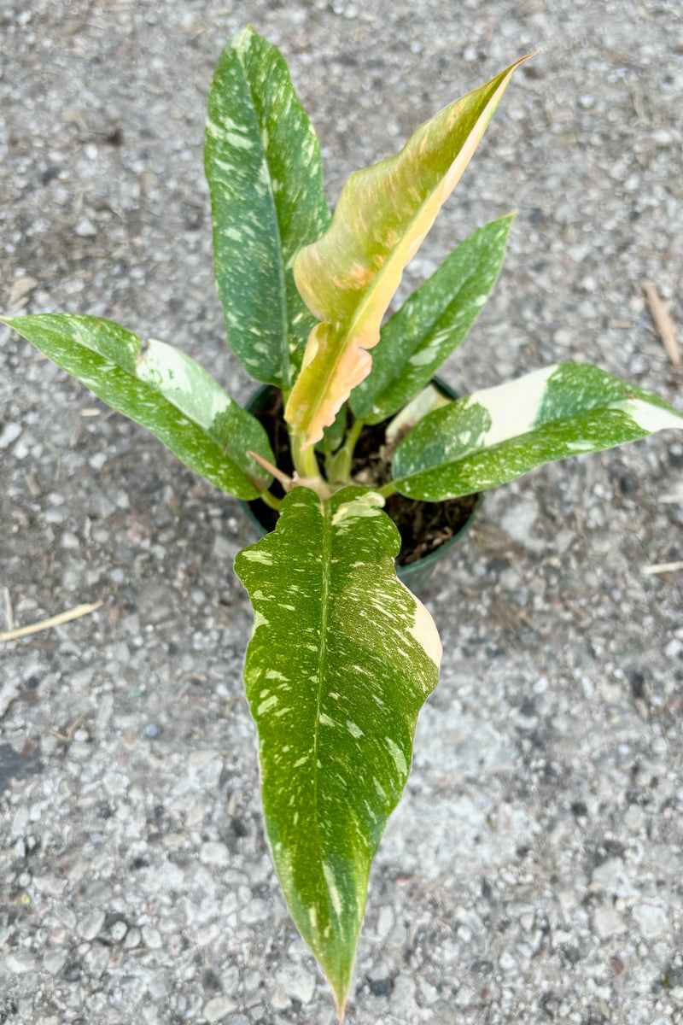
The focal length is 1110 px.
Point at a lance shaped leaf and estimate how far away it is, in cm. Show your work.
Pixel: (333, 704)
Opposite edges: (337, 1004), (341, 491)
Span in pixels = √((341 − 337)² + (1004 − 491)²) = 513 px
Actual span ≈ 16.4 cm
Distance from the camera = focal length × actual span ÷ span in pixels = 1110 × 16.4 ÷ 513 = 35.5 cm
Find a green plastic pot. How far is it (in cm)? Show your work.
Pixel: (416, 568)
Opposite edges: (246, 406), (446, 555)
Span in pixels = √((446 − 246)² + (555 − 406)²) = 249 px
Actual span ≈ 11.8 cm
Distance from the camera = focal length × actual span ÷ span in pixels = 1110 × 11.8 ÷ 249 = 52.6 cm
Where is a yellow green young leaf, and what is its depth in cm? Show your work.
Pixel: (376, 251)
Opposite edges: (288, 420), (522, 57)
Span in pixels = √((522 − 288)² + (420 − 57)²) = 432 px
Actual span ≈ 14.0 cm
Distance from the camera = focal length × actual span ÷ span in pixels = 1110 × 14.0 ÷ 432 = 36.0 cm
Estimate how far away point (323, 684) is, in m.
0.356
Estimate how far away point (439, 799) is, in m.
0.547
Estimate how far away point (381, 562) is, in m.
0.396
